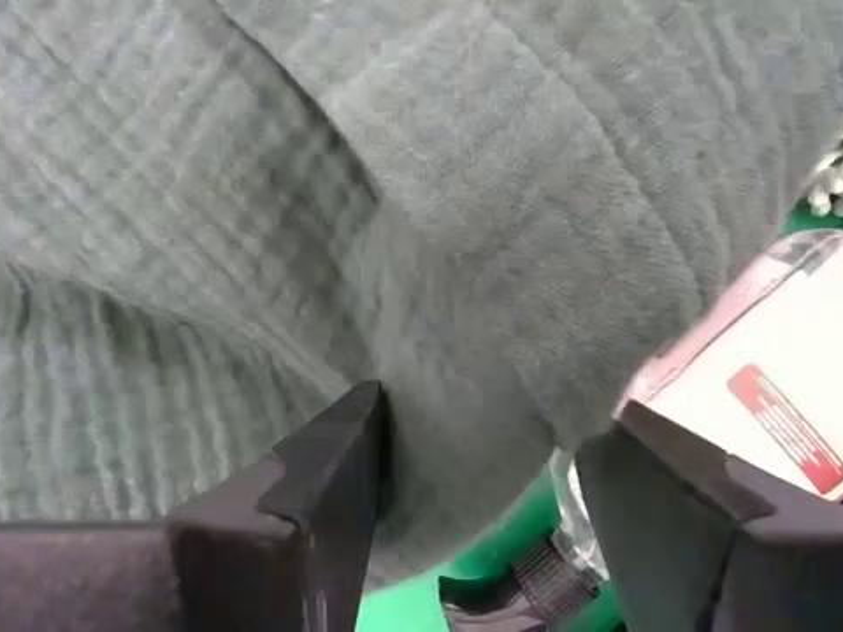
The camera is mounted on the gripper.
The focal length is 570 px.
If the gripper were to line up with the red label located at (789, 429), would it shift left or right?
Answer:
Going by the photo, right.
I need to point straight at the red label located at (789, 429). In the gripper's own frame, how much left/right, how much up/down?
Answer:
It's 12.2 centimetres to the right and 5.5 centimetres down in the gripper's frame.
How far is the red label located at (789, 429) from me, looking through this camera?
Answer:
It's roughly 20.6 centimetres from the lens.
